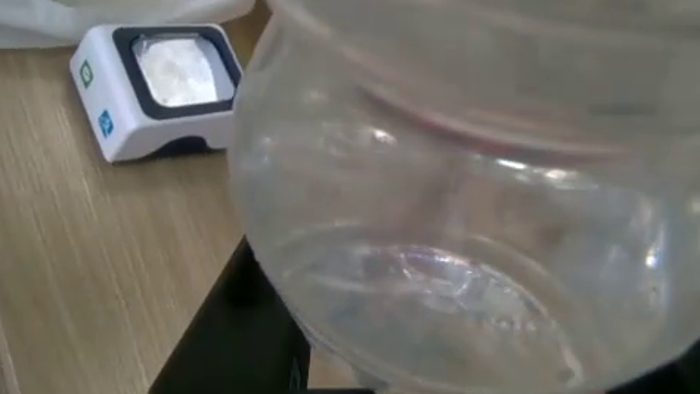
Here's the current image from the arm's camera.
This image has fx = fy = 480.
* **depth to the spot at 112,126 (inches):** 14.5
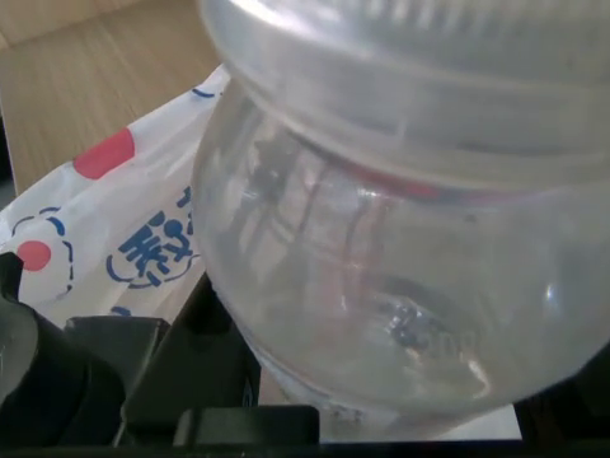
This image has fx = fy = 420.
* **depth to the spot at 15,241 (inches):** 6.2
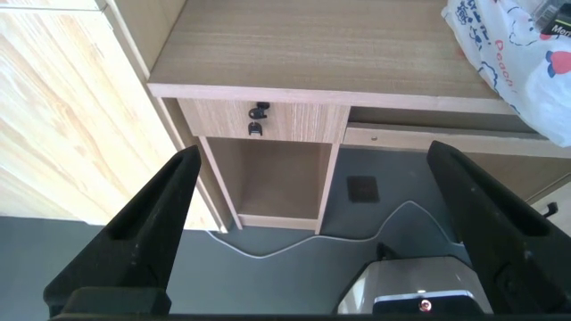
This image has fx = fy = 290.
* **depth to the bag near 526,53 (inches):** 13.9
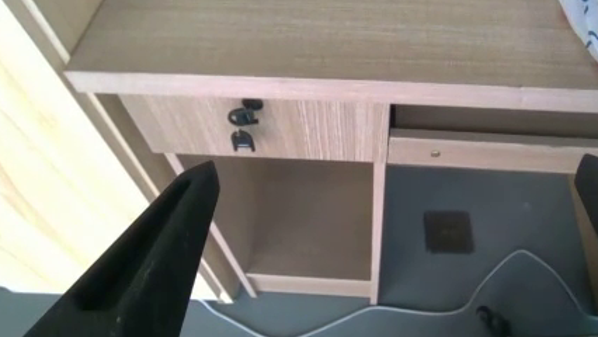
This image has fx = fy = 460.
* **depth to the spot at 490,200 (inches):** 43.7
